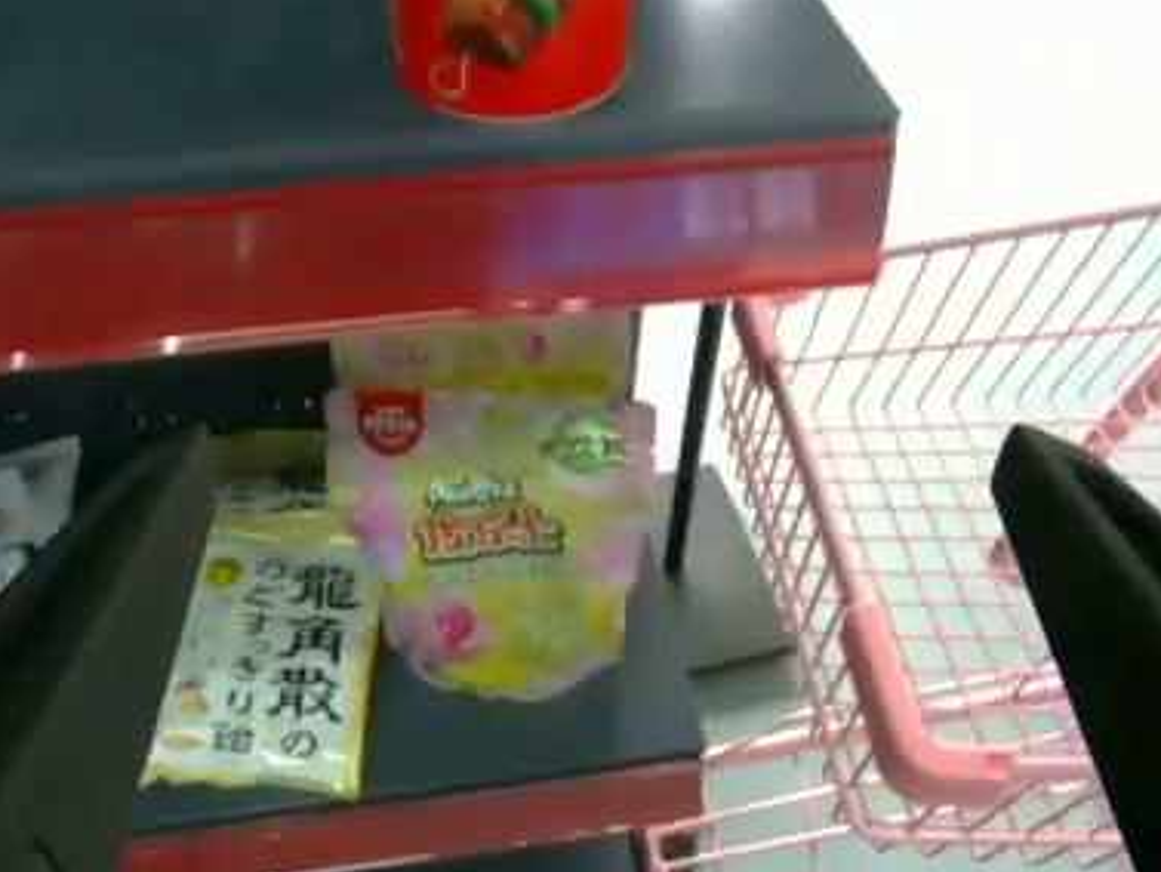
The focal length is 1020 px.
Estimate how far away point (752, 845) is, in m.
1.017
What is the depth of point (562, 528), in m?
0.533
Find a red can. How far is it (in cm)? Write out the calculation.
Position in the image: (509, 7)
Endpoints: (392, 30), (629, 30)
Span in the image = 629 - 392 = 237 px
Physical span: about 6.0 cm
Distance from the camera = focal length * physical span / span in the image = 1020 * 6.0 / 237 = 25.8 cm
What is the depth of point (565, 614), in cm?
57.7
